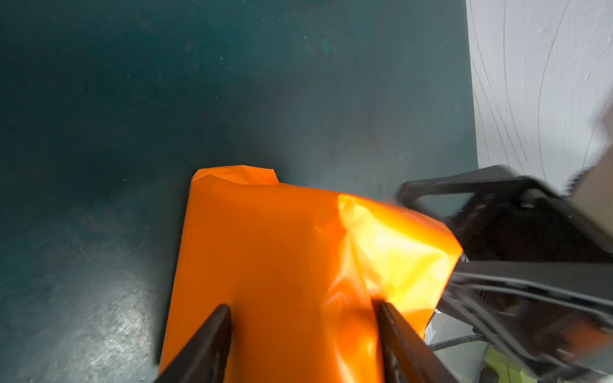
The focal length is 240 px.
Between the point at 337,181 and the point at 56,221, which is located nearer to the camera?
the point at 56,221

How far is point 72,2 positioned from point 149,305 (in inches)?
6.60

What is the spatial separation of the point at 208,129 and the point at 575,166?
64.3cm

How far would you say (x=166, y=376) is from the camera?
6.3 centimetres

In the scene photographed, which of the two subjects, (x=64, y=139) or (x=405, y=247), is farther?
(x=64, y=139)

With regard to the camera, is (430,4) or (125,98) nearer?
(125,98)

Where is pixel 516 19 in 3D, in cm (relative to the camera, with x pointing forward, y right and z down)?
(42.6, 37.6, -28.9)

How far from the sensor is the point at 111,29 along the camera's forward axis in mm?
134

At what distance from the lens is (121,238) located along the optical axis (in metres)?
0.15

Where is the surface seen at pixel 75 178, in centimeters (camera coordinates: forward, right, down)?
(13.0, -12.6, -0.6)

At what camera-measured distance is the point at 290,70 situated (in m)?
0.21

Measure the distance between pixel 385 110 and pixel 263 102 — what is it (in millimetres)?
173

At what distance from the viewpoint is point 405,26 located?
31.7 centimetres

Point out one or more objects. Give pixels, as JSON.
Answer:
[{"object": "paper", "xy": [279, 254]}]

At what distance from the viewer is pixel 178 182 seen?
16.2 cm

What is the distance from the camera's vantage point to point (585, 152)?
0.44 meters

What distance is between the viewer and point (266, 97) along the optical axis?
0.20 metres

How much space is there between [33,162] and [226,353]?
132 millimetres
